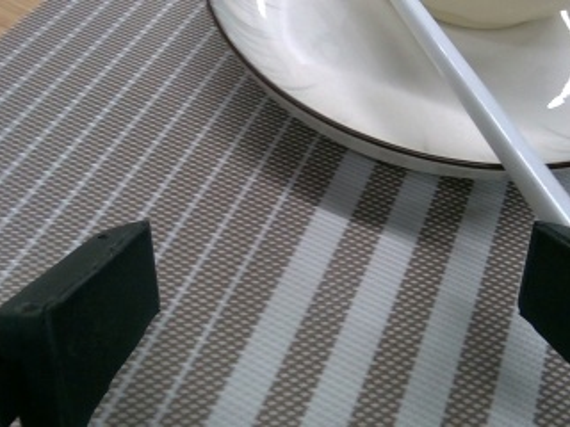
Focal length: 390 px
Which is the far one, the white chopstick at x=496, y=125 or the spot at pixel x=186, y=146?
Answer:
The spot at pixel x=186, y=146
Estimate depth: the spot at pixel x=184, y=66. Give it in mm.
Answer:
157 mm
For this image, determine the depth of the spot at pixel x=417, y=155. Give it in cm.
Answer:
10.1 cm
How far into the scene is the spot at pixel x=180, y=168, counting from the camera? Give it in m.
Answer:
0.137 m
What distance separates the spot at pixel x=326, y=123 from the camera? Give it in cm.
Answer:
10.6 cm
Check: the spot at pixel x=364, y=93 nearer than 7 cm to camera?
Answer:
Nope
